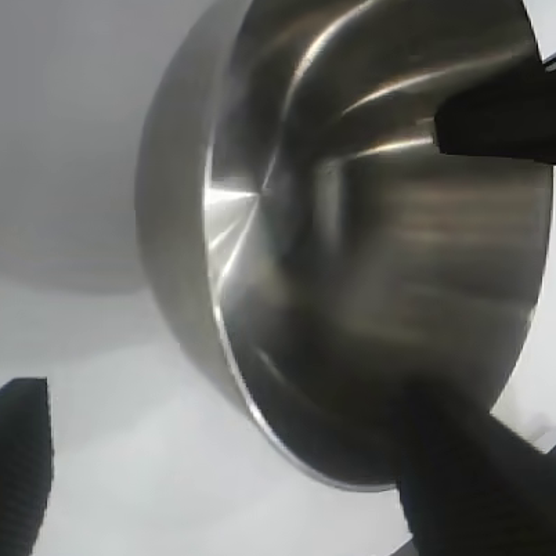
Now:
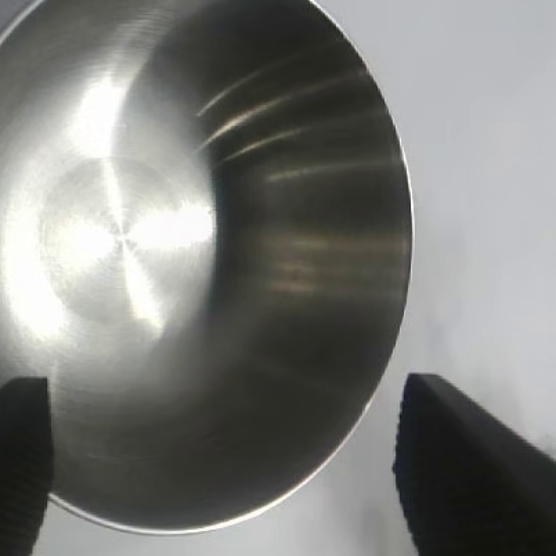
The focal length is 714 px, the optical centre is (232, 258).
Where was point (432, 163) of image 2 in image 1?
hidden
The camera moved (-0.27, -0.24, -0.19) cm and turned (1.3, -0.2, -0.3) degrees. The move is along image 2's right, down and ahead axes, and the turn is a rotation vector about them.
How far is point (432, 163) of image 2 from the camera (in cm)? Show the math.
Match in image 1: hidden, so can't triangulate
Estimated depth ≈ 50.5 cm
